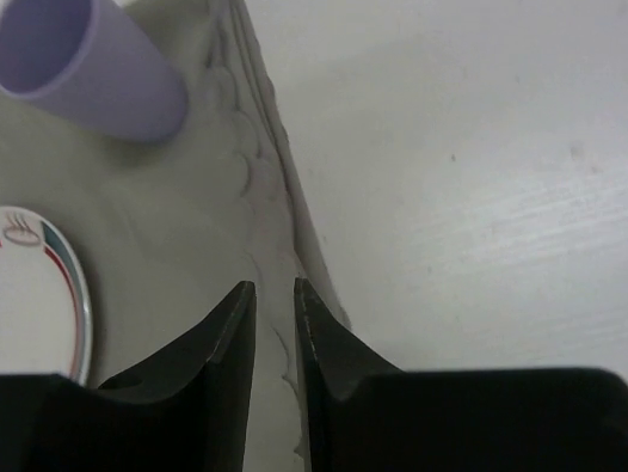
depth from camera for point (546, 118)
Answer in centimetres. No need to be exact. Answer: Approximately 25 centimetres.
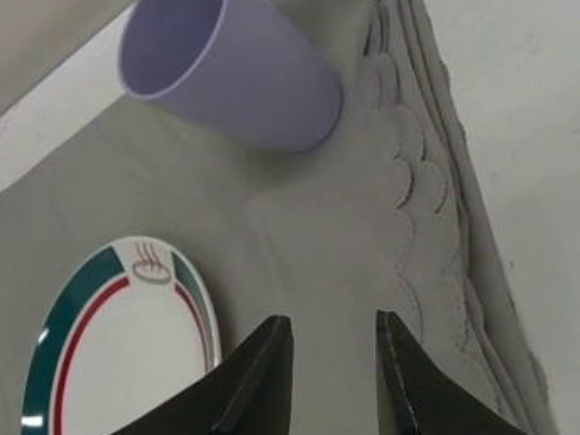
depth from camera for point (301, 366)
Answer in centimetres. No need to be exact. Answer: Approximately 34 centimetres.
